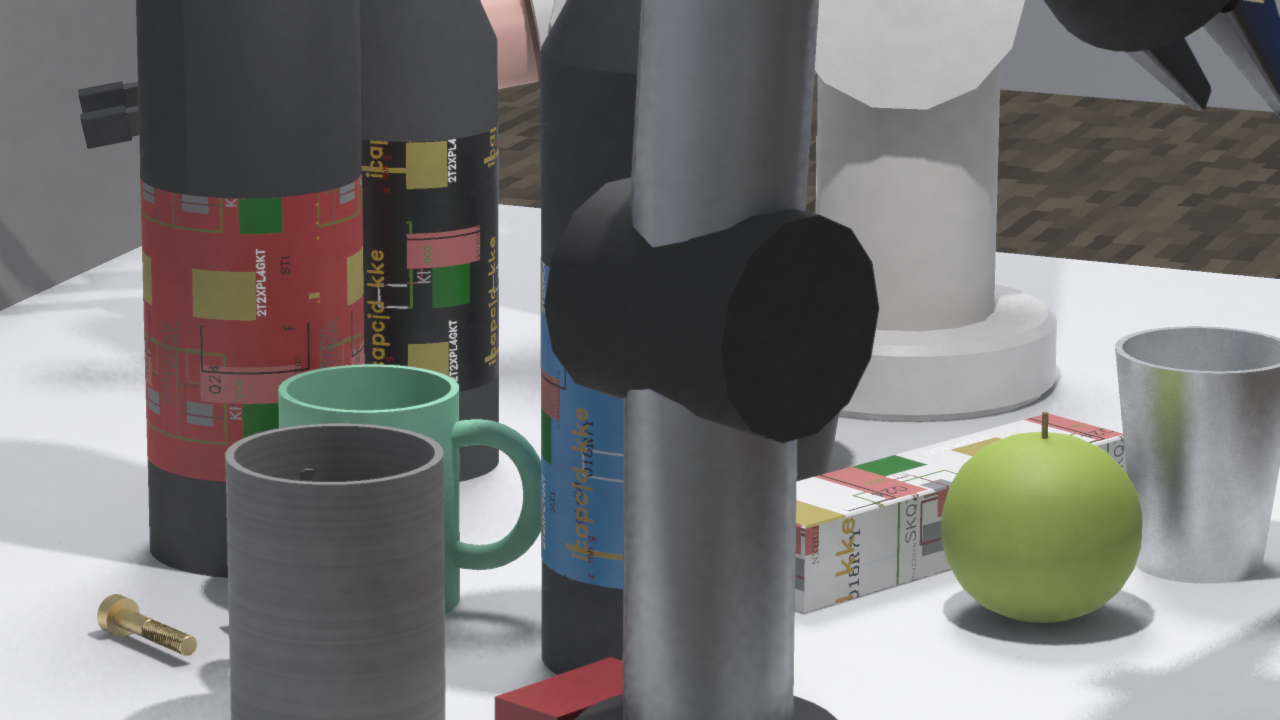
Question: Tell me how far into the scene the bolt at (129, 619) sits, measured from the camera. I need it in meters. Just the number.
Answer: 1.68

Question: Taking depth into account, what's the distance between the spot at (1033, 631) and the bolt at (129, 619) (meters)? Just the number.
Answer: 0.35

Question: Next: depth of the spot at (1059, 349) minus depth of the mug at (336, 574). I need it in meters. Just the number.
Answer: 0.57

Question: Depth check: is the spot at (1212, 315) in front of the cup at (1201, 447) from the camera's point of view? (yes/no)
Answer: No.

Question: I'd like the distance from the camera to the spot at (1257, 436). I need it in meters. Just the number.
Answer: 1.74

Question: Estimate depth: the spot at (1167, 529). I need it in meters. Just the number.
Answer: 1.75

